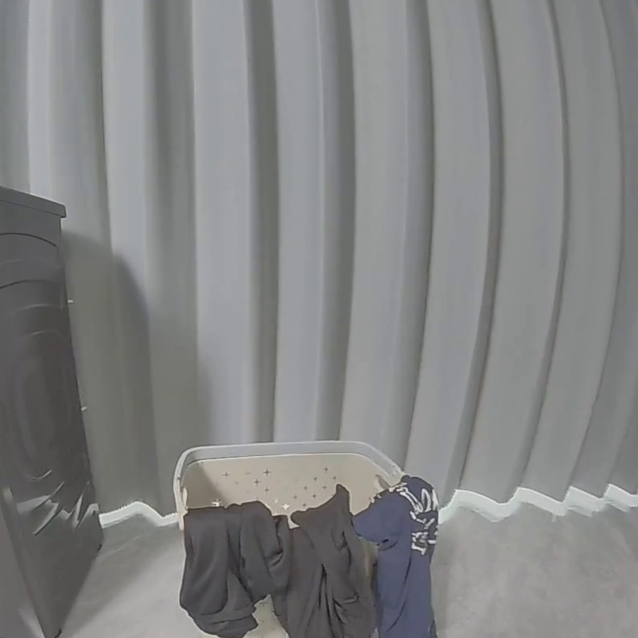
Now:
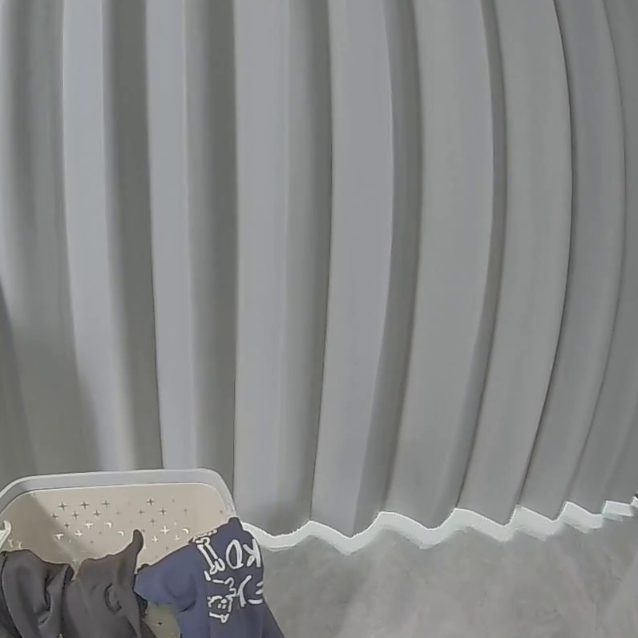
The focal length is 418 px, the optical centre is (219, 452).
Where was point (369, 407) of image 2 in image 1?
[459, 394]
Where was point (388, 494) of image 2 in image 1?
[464, 474]
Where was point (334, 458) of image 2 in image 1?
[426, 439]
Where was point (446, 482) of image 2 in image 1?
[515, 462]
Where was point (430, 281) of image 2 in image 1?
[509, 288]
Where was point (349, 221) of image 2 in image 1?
[449, 234]
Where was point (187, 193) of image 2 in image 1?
[323, 201]
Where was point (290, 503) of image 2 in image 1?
hidden
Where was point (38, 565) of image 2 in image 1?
[268, 514]
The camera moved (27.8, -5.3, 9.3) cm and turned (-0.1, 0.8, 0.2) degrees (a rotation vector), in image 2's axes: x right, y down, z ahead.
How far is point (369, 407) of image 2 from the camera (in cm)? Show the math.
Match in image 1: (459, 394)
Lens distortion: too large to triangulate
Depth by eye ≈ 92.5 cm
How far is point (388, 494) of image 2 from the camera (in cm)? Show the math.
Match in image 1: (464, 474)
Lens distortion: too large to triangulate
Depth by eye ≈ 110.1 cm
